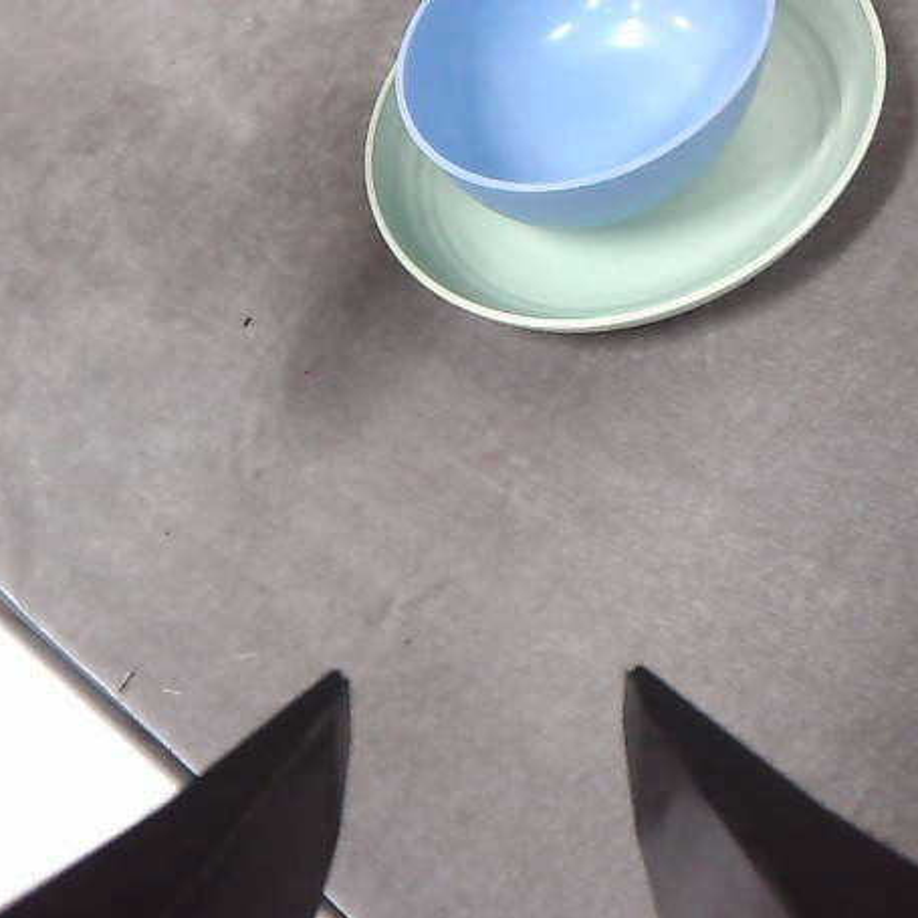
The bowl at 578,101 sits 315 mm from the gripper's fingertips.
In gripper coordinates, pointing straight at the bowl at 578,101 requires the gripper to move up.
